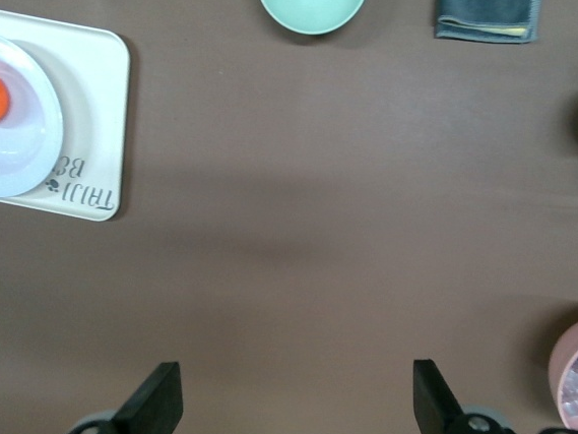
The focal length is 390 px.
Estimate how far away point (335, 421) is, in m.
0.628
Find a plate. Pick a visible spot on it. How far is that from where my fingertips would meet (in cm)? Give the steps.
Where the fingertips would meet: at (298, 366), depth ≈ 16.4 cm
Plate: at (29, 132), depth ≈ 56.4 cm
Ahead = object depth - fingertip depth = 56.4 - 16.4 = 40.0 cm
Right of the fingertips ≈ -41.6 cm
Down from the fingertips ≈ -19.1 cm
Distance = sqrt(ahead^2 + right^2 + down^2) = sqrt(40.0^2 + (-41.6)^2 + (-19.1)^2) = 60.8 cm
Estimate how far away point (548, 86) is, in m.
0.502
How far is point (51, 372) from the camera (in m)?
0.649
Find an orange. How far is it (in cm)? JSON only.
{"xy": [2, 114], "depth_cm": 55.3}
